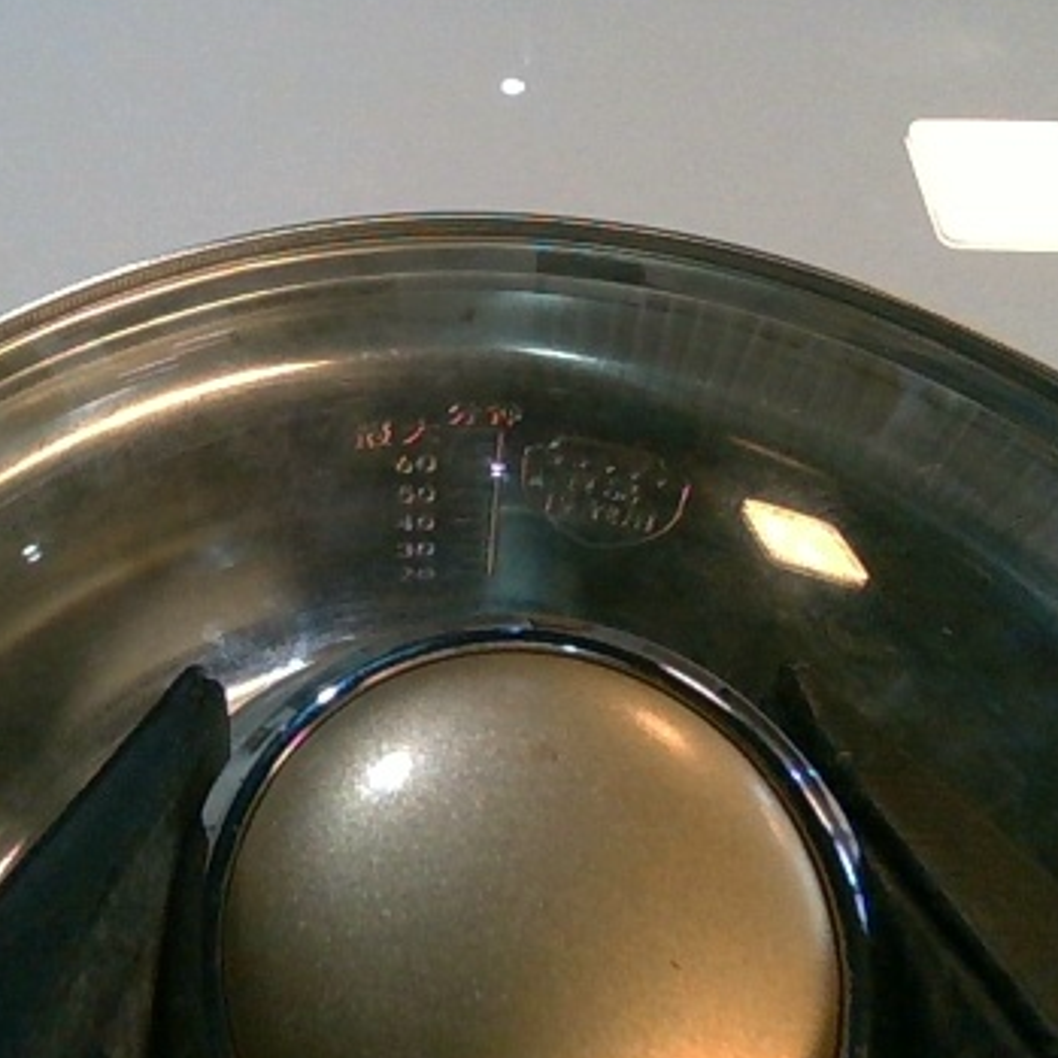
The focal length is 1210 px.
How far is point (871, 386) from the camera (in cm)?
18.3
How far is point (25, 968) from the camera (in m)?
0.065
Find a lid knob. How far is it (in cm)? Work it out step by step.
Pixel: (519, 923)
Edge pixels: (222, 907), (829, 907)
Span in pixels = 829 - 222 = 607 px
Actual span ~ 3.8 cm
Distance from the camera = focal length * actual span / span in pixels = 1210 * 3.8 / 607 = 7.6 cm
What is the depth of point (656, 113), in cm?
44.6
